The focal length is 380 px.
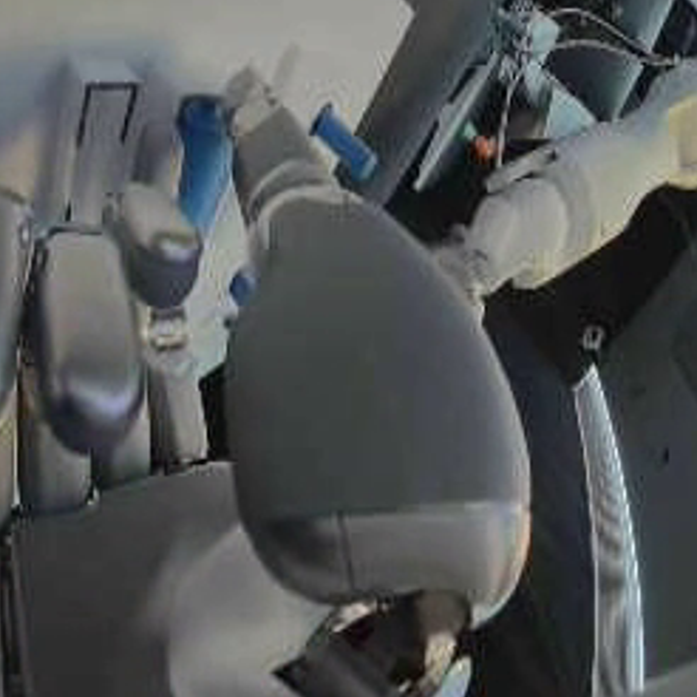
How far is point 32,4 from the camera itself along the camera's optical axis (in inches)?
2.09

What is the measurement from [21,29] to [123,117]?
1.65 inches

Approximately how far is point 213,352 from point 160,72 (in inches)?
11.98

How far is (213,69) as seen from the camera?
0.13m

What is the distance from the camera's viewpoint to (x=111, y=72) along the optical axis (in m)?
0.08

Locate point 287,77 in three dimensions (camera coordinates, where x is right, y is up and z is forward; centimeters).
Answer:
(-2.6, 11.1, 17.5)

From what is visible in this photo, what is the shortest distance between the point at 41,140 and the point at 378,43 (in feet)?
0.80

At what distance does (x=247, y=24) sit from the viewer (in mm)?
127

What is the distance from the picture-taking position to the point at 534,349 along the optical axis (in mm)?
2776

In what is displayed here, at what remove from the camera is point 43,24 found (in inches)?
2.33

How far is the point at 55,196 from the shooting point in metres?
0.10

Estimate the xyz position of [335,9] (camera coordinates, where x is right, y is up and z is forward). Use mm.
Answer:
(3, 142, 174)

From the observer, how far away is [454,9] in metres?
0.37

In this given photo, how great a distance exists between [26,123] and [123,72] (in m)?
0.03

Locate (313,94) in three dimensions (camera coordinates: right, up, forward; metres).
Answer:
(-0.015, 0.121, 0.210)

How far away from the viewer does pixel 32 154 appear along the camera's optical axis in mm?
81
